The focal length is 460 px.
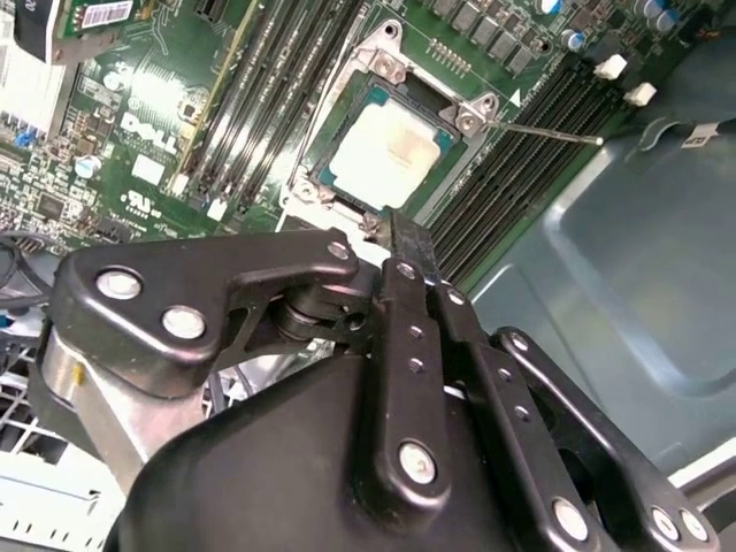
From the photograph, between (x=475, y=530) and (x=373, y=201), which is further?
(x=373, y=201)

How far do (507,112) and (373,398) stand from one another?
0.607 ft

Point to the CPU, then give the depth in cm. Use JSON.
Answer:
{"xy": [384, 156], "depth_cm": 21.7}

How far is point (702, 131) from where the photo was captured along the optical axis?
18.4 cm

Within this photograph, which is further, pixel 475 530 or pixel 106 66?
pixel 106 66

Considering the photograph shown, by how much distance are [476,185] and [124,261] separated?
19.0 centimetres

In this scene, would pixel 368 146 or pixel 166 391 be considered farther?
pixel 368 146

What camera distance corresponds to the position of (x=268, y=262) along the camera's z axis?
0.311 feet

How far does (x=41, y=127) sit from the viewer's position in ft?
0.668

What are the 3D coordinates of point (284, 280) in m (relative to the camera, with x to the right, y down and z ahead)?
(-0.017, 0.001, 0.097)

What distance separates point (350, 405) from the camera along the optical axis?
76 millimetres

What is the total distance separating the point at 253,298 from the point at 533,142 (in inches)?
7.08

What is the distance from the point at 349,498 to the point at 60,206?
0.788ft

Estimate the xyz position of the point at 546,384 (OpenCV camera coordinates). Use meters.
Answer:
(0.043, 0.026, 0.108)

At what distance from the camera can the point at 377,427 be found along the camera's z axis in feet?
0.214

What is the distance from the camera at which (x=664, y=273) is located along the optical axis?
17.5 centimetres

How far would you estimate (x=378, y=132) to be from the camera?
0.210m

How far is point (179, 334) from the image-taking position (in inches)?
2.63

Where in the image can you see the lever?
[573, 137]
